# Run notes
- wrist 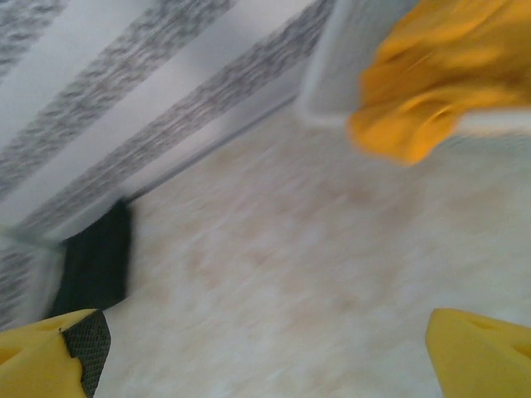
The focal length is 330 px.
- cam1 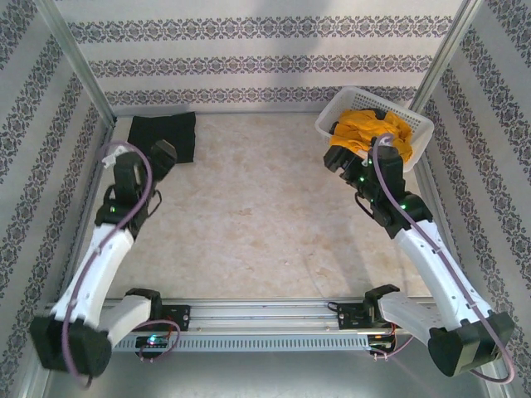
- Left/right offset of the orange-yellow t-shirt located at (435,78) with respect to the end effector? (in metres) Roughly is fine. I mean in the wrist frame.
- It comes to 0.15 m right.
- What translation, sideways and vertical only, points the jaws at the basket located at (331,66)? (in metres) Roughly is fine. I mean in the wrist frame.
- You'd go 0.08 m right and 0.05 m up.
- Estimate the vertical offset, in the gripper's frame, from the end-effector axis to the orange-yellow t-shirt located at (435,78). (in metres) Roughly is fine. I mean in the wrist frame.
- Should be 0.05 m up.
